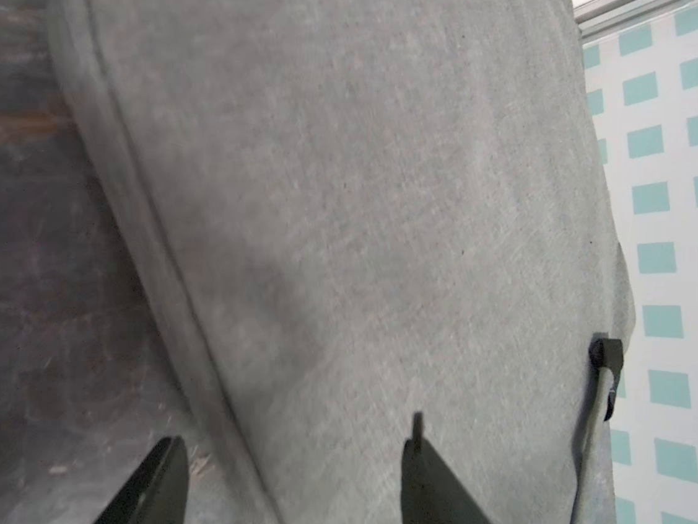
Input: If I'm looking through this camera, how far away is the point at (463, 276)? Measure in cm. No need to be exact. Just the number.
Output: 18
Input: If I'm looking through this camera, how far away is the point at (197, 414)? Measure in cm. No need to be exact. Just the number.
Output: 12
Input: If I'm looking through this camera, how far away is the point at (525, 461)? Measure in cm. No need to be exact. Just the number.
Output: 22
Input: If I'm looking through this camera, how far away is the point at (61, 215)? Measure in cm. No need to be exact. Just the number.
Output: 10
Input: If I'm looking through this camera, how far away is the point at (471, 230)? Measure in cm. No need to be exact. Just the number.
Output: 19
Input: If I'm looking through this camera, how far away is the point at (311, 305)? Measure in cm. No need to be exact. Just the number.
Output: 13
